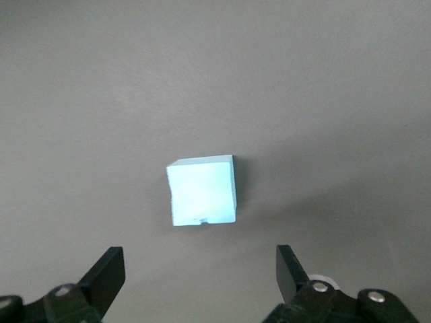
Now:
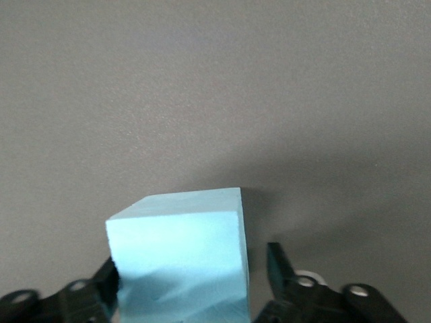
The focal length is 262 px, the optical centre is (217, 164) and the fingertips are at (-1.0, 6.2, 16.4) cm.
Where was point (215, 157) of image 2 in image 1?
[219, 137]
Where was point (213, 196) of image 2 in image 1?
[218, 158]
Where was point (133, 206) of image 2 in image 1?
[176, 162]
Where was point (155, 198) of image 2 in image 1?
[186, 159]
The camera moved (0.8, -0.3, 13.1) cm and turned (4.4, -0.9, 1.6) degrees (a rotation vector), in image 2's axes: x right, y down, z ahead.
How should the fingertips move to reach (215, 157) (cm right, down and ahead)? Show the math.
In image 1: (219, 137)
Lens distortion: small
Without the rotation = (219, 137) rotated by (-4.4, 0.9, -1.6) degrees = (223, 157)
Parallax in x = 223 - 215 = 8 px, too small to triangulate
Depth ~ 17.1 cm
Right of the camera = (x - centre x) * depth / focal length = (215 - 217) * 17.1 / 262 = -0.1 cm
Down from the camera = (y - centre y) * depth / focal length = (157 - 164) * 17.1 / 262 = -0.5 cm
Offset = (right, down, depth) - fingertips = (-0.1, -0.5, 17.1) - (-1.0, 6.2, 16.4) = (0.9, -6.7, 0.7) cm
If I closed now, would that point be between the fingertips? no
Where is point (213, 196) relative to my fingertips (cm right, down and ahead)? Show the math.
In image 1: (218, 158)
Lens distortion: small
Without the rotation = (218, 158) rotated by (-4.4, 0.9, -1.6) degrees = (222, 178)
Parallax in y = 178 - 196 = -18 px
Pixels from centre = 178 - 164 = 14 px
Depth = (focal length * move down - pixels from centre * move ahead) / parallax = (262 * (-0.3) - 14 * 13.1) / (-18) = (-78.6 - 183.4) / (-18) = -262 / (-18) = 14.6 cm
Right of the camera = (x - centre x) * depth / focal length = (213 - 217) * 14.6 / 262 = -0.2 cm
Down from the camera = (y - centre y) * depth / focal length = (196 - 164) * 14.6 / 262 = 1.8 cm
Offset = (right, down, depth) - fingertips = (-0.2, 1.8, 14.6) - (-1.0, 6.2, 16.4) = (0.8, -4.4, -1.8) cm
If I closed now, would that point be between the fingertips? no
